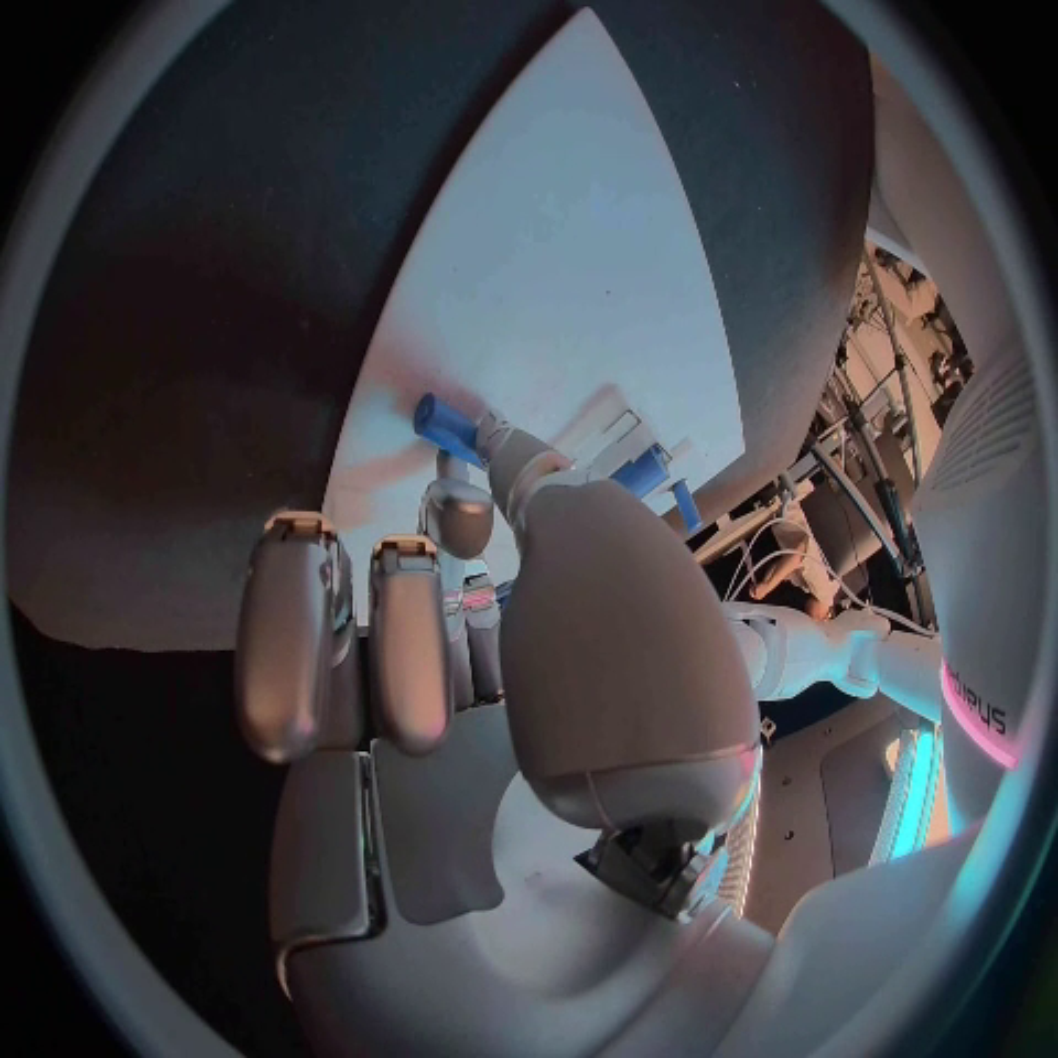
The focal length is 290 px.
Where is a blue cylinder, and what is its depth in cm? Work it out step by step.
Location: (446, 428)
Edges: (417, 410), (475, 446)
Size in the image = √((475 − 417)² + (446 − 410)²) = 68 px
Real size ≈ 2.8 cm
Distance from the camera = focal length × real size ÷ size in the image = 290 × 2.8 ÷ 68 = 11.9 cm
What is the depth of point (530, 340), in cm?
10.4
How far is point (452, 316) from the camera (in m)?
0.086
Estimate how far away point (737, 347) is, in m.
0.144
